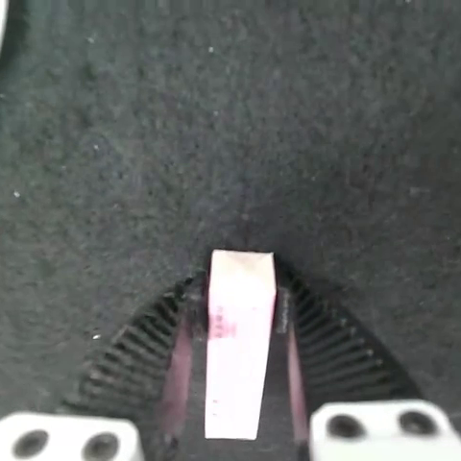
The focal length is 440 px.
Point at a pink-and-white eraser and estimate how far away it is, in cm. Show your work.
Pixel: (237, 347)
Endpoints: (206, 343), (268, 347)
Size in the image = √((268 − 206)² + (347 − 343)²) = 62 px
Physical size ≈ 1.7 cm
Distance from the camera = focal length × physical size / size in the image = 440 × 1.7 / 62 = 12.1 cm
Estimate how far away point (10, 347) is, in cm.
14.3
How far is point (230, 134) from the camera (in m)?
0.098
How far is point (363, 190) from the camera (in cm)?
10.1
